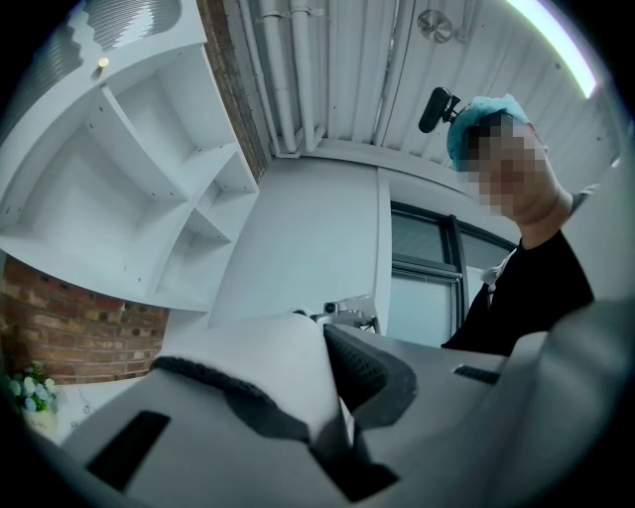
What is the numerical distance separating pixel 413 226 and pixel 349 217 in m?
0.925

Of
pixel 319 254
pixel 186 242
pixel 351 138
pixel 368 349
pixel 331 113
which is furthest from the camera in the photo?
pixel 351 138

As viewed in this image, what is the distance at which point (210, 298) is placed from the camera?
1.733 feet

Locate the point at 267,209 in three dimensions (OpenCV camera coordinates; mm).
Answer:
(-382, -329, 1084)

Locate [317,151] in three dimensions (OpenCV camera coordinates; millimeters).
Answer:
(2, -937, 1226)

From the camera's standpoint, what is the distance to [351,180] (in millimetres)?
1209

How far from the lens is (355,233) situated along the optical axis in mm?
997

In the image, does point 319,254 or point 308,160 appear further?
point 308,160

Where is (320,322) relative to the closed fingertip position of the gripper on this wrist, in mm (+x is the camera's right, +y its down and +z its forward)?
(-5, 14, 27)

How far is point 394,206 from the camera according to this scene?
1.481m

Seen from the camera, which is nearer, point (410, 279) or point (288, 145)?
point (288, 145)

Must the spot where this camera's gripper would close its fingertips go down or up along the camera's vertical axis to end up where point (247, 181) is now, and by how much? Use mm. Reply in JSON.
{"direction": "up", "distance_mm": 409}

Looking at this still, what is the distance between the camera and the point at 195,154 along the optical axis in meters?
0.464

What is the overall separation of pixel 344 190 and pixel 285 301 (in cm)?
93.7

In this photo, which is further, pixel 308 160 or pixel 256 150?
pixel 308 160

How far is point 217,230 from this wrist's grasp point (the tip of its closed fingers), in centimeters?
59.4

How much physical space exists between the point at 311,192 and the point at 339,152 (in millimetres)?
502

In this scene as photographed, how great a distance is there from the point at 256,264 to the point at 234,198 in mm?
415

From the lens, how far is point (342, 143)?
4.055 ft

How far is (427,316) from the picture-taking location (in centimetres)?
105.9

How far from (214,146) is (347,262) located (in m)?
0.907

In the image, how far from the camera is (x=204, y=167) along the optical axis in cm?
42.1

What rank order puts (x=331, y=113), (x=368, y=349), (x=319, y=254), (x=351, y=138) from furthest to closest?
(x=351, y=138) > (x=331, y=113) > (x=319, y=254) > (x=368, y=349)

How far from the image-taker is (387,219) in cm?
103.3

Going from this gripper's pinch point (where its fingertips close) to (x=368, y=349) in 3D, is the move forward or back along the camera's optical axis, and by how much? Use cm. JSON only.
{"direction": "back", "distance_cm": 4.4}

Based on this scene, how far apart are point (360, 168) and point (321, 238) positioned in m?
0.855

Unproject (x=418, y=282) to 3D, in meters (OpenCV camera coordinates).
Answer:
(0.891, 0.260, 1.178)
